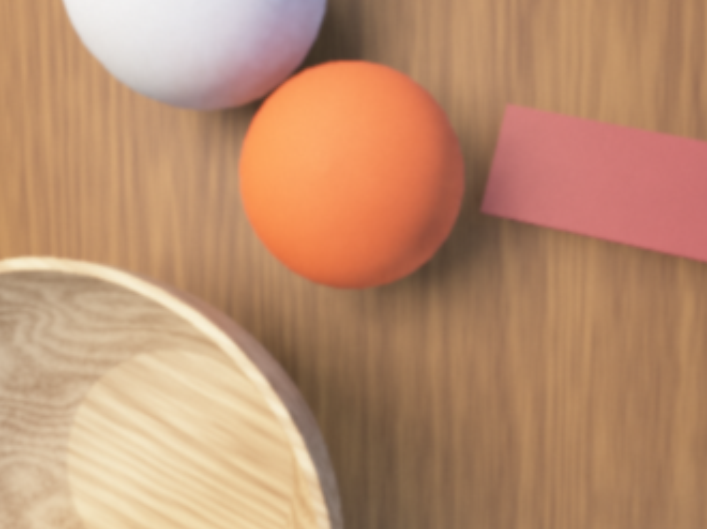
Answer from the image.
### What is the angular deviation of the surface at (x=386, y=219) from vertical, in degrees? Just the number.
52

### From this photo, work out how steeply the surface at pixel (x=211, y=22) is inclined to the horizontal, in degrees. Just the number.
49

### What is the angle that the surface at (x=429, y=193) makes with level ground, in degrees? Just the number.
54

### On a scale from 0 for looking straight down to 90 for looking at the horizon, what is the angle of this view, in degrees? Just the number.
13

